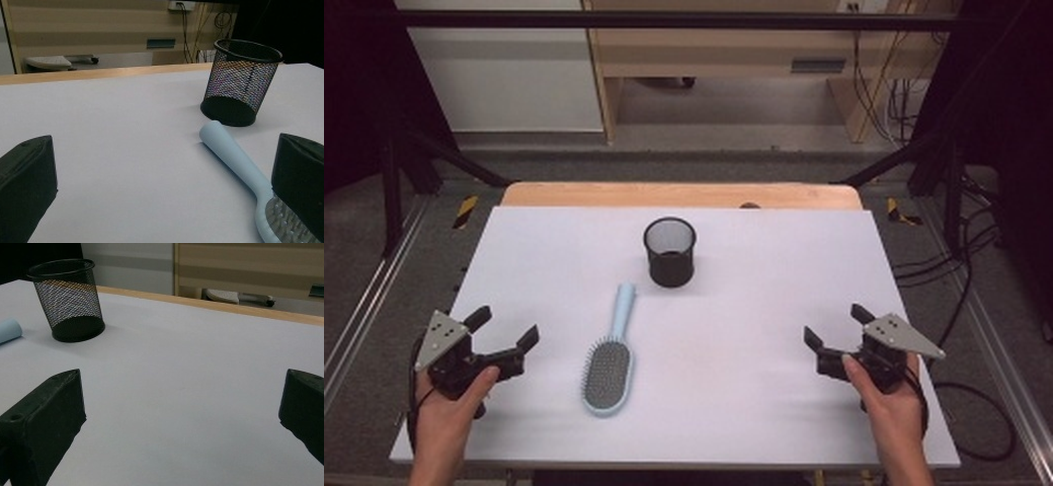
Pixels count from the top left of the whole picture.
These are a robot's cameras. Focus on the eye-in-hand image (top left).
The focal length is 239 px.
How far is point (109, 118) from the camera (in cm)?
32.1
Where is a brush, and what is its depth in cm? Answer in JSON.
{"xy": [241, 163], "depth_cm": 24.0}
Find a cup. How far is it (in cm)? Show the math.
Pixel: (241, 81)
Endpoints: (210, 74), (266, 91)
Span in pixels = √((266 - 210)² + (91 - 74)²) = 59 px
True span ≈ 7.5 cm
Depth = focal length × true span / span in pixels = 239 × 7.5 / 59 = 30.4 cm
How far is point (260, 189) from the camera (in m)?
0.21
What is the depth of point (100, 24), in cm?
137.5
